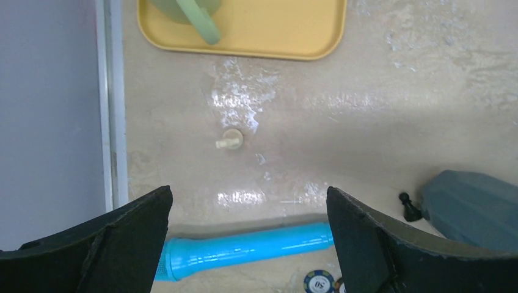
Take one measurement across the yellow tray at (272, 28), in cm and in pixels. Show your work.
Physical size ≈ 21.7 cm
Opposite edges: (141, 30), (342, 30)
Apparent size = 342 - 141 = 201 px
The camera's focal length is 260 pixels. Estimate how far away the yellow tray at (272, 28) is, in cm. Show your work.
Depth = focal length * physical size / apparent size = 260 * 21.7 / 201 = 28.1 cm
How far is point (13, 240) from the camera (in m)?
0.255
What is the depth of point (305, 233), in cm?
30.1
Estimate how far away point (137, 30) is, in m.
0.295
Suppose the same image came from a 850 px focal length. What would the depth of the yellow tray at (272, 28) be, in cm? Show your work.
Depth = focal length * physical size / apparent size = 850 * 21.7 / 201 = 91.8 cm
